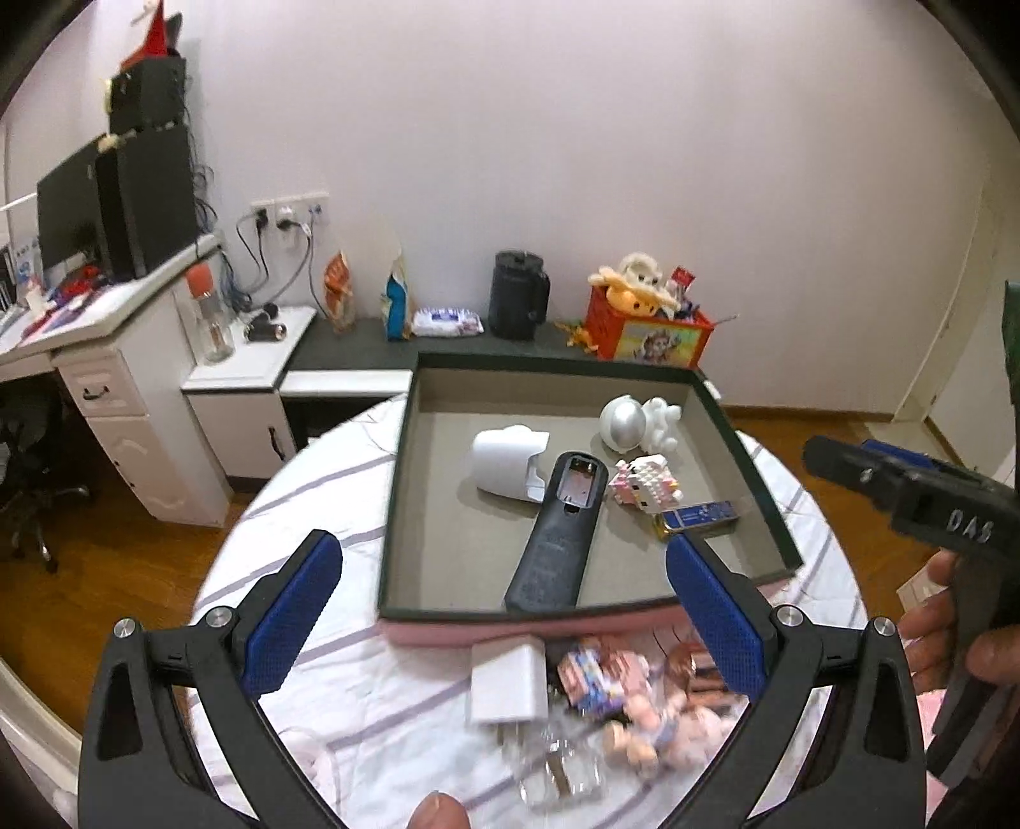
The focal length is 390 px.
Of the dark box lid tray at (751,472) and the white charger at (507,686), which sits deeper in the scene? The dark box lid tray lies farther out.
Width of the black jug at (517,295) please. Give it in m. The black jug at (517,295): about 0.154 m.
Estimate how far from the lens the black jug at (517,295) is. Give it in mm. Close to 981 mm.
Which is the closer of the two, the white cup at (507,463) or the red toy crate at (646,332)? That would be the white cup.
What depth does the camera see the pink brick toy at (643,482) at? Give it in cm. It's 27.4 cm away.
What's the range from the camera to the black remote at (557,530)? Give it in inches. Somewhere near 10.4 in.
